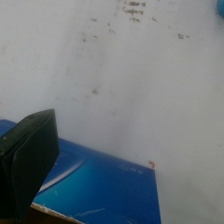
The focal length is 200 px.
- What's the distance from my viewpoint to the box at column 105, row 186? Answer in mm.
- About 208mm
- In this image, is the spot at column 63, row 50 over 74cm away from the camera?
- No
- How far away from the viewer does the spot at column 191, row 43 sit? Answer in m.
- About 0.274m
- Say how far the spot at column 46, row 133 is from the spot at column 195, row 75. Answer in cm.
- About 24.7cm
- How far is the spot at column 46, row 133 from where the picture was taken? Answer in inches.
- About 3.4in
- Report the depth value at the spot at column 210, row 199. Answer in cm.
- About 28.7cm
